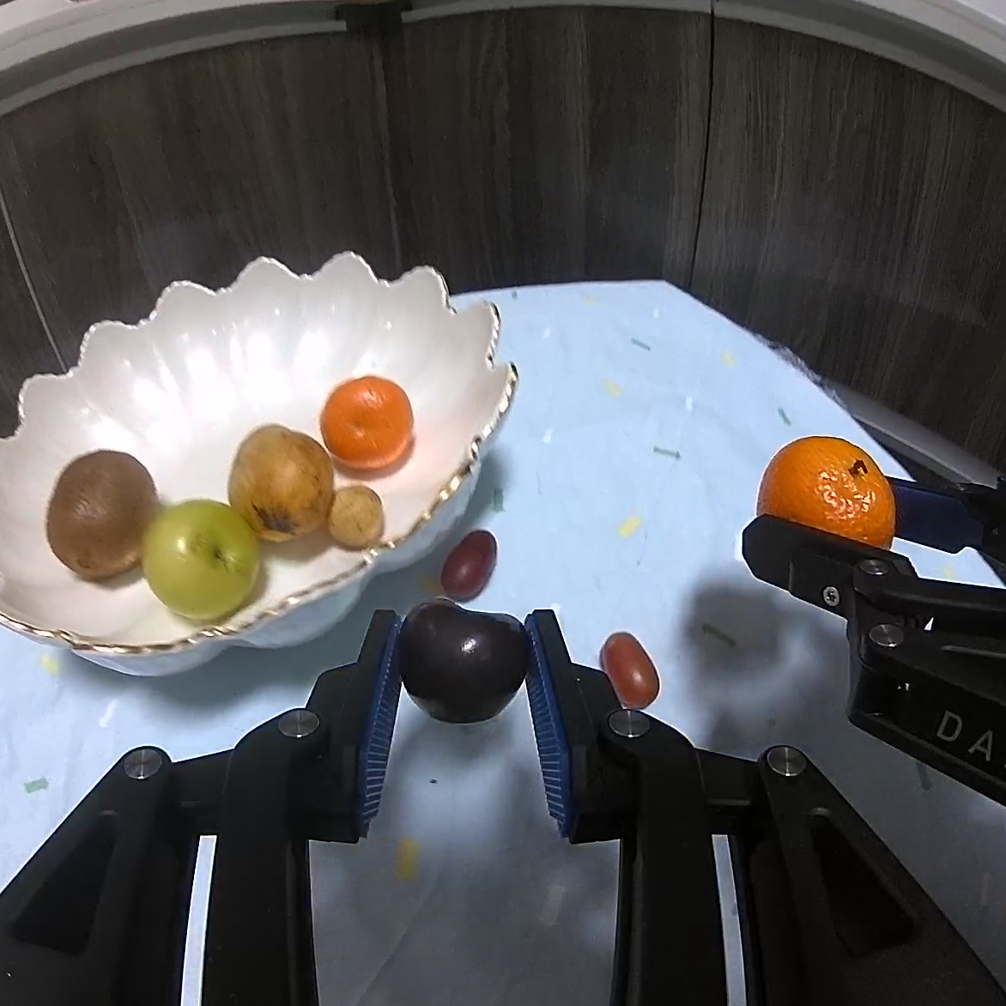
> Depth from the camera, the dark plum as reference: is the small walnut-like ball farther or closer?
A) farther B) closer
A
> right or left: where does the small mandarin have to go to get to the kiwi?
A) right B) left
B
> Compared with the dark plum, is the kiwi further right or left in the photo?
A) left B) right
A
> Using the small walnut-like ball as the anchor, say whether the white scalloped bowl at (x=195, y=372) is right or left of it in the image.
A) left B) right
A
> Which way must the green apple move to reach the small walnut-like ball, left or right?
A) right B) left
A
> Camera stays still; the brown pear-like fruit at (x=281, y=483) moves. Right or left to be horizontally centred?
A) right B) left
A
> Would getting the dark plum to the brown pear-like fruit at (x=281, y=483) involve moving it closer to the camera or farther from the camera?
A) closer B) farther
B
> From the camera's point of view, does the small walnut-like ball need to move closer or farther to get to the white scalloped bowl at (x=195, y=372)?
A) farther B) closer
A
